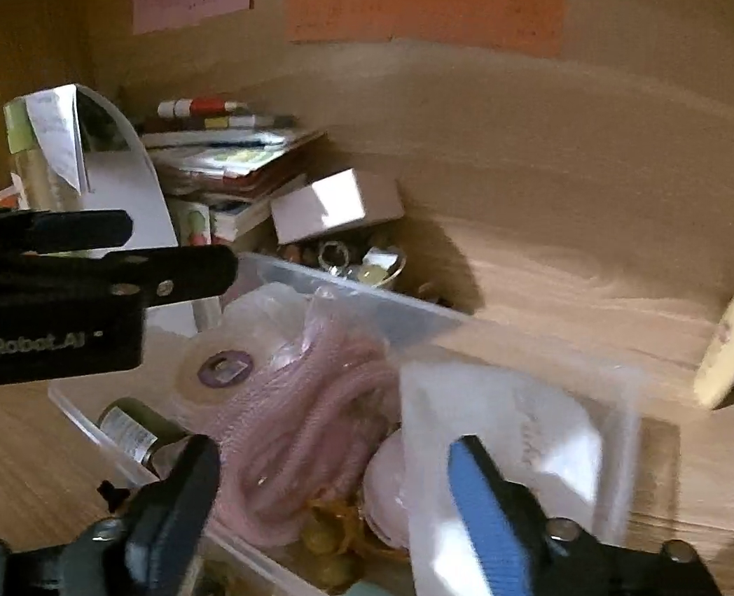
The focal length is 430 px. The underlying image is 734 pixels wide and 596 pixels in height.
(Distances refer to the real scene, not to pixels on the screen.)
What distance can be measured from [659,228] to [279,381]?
27.9 cm

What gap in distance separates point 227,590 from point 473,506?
0.14 m

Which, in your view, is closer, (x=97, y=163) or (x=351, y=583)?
(x=351, y=583)

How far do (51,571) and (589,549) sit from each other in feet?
0.34

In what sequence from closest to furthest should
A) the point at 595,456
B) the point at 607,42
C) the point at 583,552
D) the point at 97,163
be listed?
1. the point at 583,552
2. the point at 595,456
3. the point at 607,42
4. the point at 97,163

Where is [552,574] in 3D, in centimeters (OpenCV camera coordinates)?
(3.5, 4.8, 6.1)

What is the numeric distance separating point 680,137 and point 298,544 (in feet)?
1.12

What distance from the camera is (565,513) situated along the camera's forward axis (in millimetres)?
132

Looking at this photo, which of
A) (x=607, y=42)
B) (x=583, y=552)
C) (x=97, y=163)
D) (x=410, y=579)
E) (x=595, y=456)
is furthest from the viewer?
(x=97, y=163)

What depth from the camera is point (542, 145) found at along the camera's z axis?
0.27 meters

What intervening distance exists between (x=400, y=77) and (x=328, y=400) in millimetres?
235

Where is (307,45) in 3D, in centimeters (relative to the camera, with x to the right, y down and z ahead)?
(-4.2, -20.1, 29.8)

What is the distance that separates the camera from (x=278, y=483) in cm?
16.8

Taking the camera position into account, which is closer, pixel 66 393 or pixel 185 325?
pixel 66 393

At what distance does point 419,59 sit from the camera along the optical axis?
27.4 centimetres

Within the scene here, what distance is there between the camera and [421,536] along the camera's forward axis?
0.13m

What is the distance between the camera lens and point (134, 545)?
6.1cm

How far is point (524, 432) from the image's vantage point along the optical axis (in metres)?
0.14

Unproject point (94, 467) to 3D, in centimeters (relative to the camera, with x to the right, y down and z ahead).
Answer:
(-17.0, 10.4, 21.6)

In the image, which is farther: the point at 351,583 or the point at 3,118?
the point at 3,118

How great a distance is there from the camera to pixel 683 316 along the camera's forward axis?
0.28 metres

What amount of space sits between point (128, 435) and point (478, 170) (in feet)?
0.93

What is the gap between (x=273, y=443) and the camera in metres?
0.17
